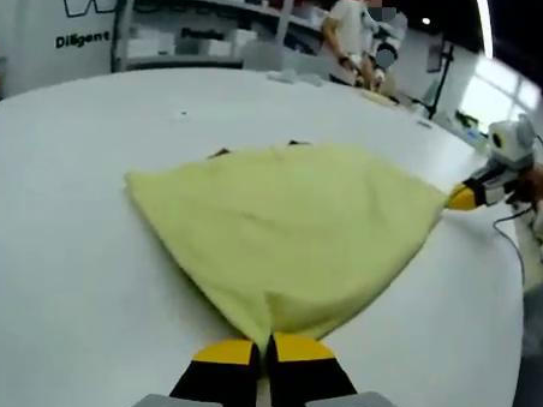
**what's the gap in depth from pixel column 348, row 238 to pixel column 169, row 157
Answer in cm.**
Approximately 8.1 cm.

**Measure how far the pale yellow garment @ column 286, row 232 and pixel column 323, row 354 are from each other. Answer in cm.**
Close to 10.4 cm.

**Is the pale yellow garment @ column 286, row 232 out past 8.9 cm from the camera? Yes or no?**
yes

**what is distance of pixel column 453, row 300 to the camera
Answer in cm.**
18.5 cm, roughly.

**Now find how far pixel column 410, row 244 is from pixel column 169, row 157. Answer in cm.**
My estimate is 27.4 cm.

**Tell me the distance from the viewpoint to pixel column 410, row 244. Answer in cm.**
22.1 cm from the camera.

